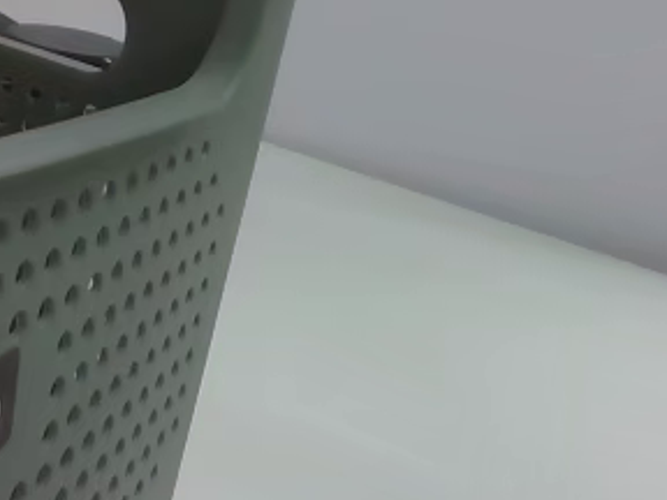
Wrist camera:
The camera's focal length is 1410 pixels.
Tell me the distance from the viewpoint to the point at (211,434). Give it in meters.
Looks like 0.510 meters.
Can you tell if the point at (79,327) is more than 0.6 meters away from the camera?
no
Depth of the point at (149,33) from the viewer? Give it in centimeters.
41.4 centimeters, roughly.
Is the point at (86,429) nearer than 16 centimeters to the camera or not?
no
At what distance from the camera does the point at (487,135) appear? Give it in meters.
Somewhere near 0.901 meters.
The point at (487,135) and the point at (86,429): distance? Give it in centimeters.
Looks like 62.0 centimeters.
